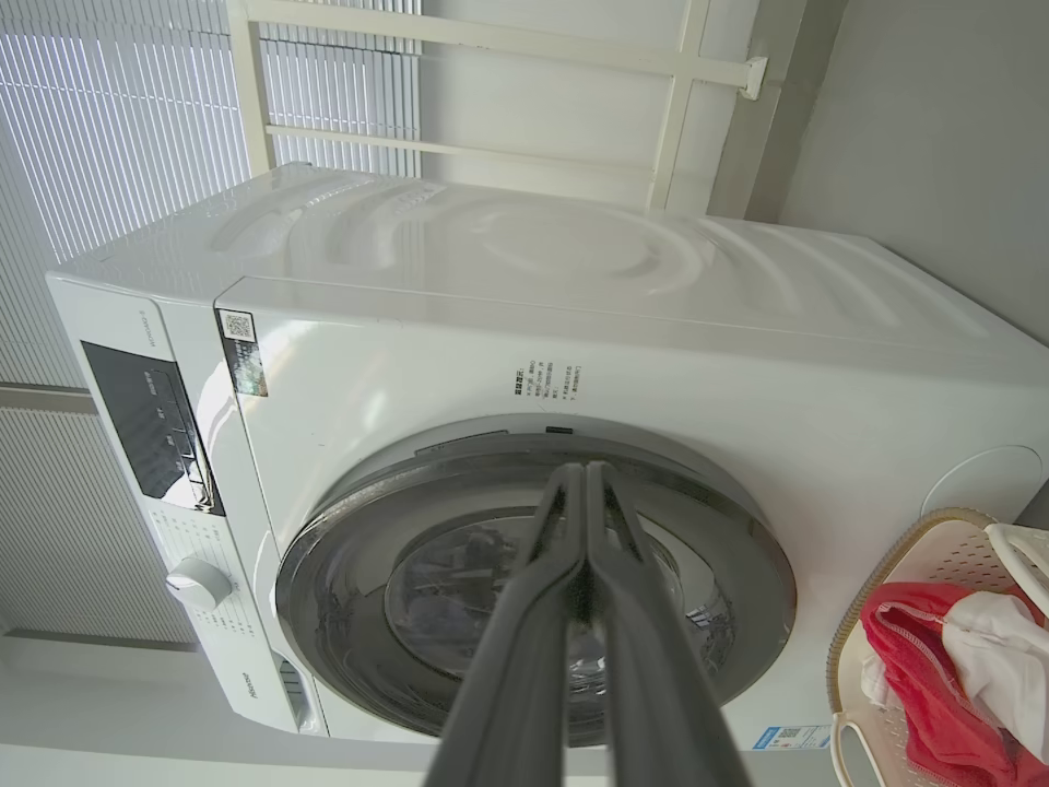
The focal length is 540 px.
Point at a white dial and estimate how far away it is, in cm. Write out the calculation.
Location: (198, 583)
Edge pixels: (178, 564), (217, 604)
Apparent size = sqrt((217 - 178)^2 + (604 - 564)^2) = 56 px
True size ≈ 5.1 cm
Depth = focal length * true size / apparent size = 540 * 5.1 / 56 = 49.2 cm
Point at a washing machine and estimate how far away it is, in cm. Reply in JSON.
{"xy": [373, 342], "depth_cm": 37.1}
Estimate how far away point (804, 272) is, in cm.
58.0
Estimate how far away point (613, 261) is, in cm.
52.1
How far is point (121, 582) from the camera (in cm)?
195.8
